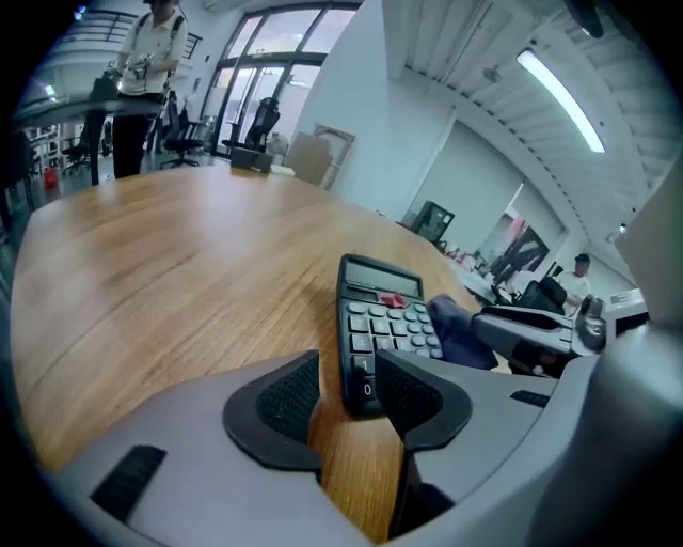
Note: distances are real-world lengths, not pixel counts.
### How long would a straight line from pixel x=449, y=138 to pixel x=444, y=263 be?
2.79 m.

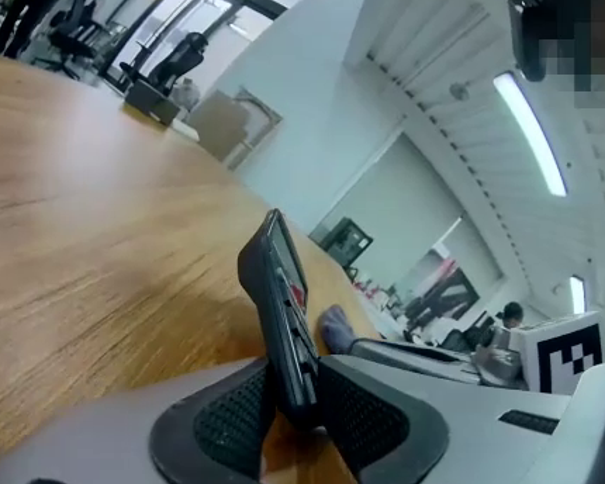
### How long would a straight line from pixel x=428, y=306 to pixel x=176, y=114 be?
4.28 m.

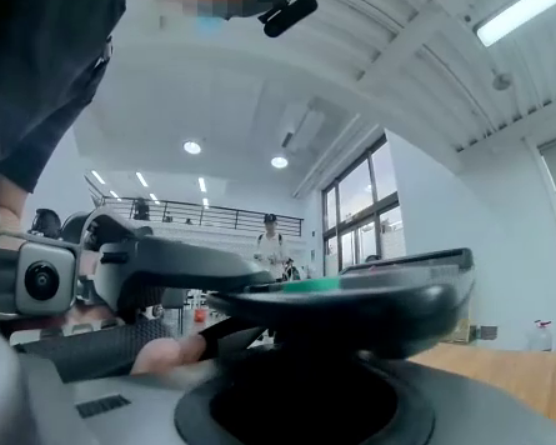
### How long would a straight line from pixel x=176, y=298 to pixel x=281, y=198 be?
5.72 m.

